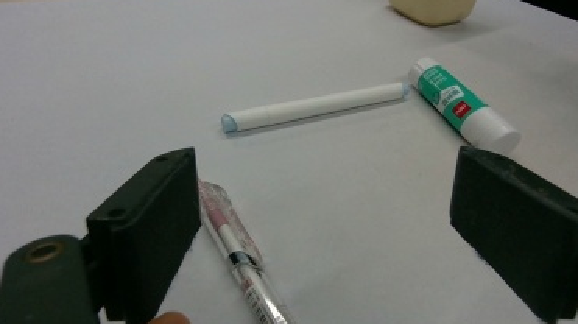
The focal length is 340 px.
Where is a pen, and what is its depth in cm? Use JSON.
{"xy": [236, 245], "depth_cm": 15.0}
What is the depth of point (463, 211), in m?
0.091
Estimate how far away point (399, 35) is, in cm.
36.7
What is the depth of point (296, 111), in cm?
22.7
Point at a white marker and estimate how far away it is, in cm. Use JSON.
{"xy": [264, 116], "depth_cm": 21.7}
